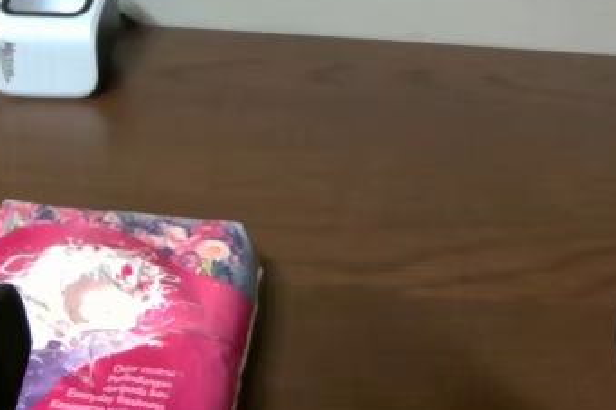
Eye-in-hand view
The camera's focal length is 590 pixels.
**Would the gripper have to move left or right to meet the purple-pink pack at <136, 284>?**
Left.

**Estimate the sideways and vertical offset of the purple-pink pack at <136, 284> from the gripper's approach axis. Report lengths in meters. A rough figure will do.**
Left: 0.07 m and down: 0.08 m.

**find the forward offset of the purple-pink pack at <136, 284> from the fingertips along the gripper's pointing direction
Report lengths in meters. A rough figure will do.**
0.11 m.

